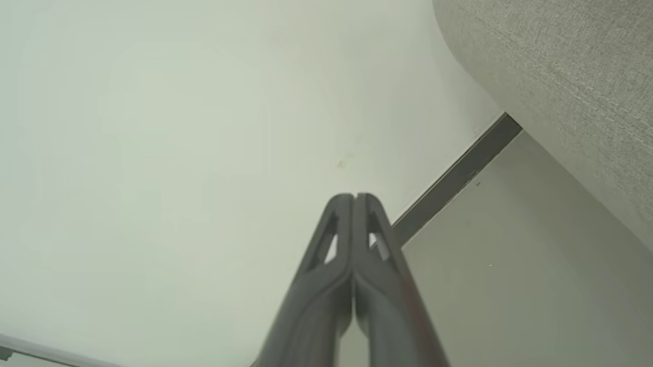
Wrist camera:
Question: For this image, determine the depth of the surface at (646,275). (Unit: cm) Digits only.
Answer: 44.8

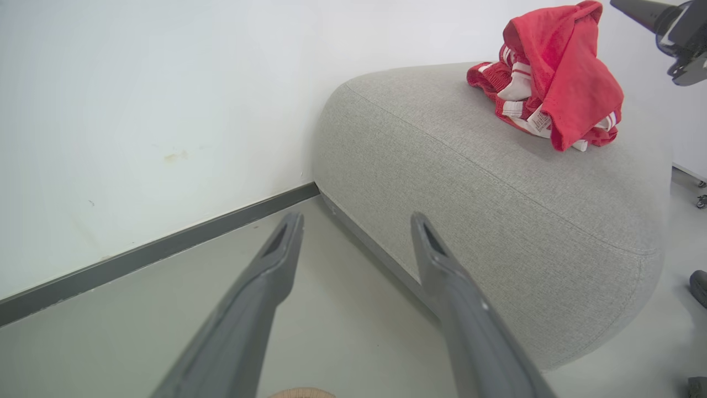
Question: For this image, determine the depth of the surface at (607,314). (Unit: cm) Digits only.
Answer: 29.1

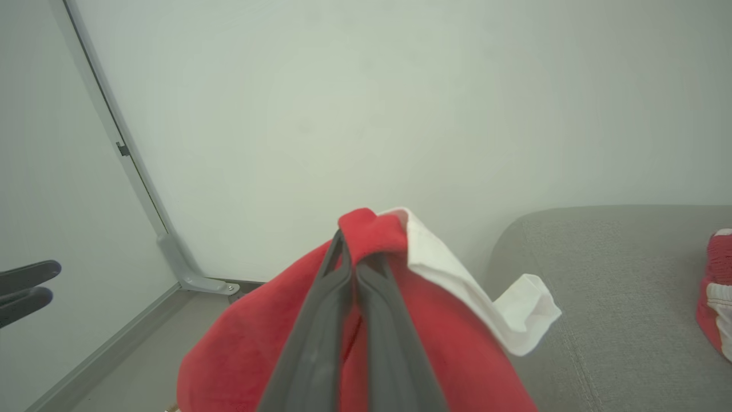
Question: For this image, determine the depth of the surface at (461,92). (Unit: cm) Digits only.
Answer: 48.8

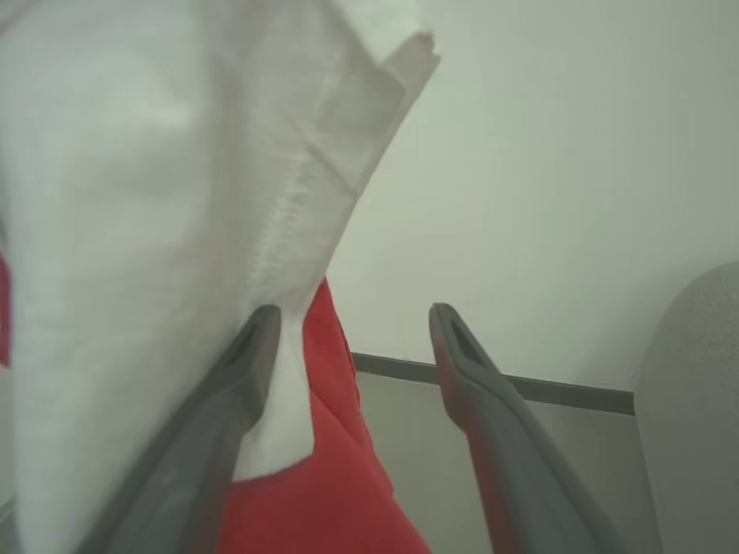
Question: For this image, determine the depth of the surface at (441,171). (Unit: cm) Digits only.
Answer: 58.3

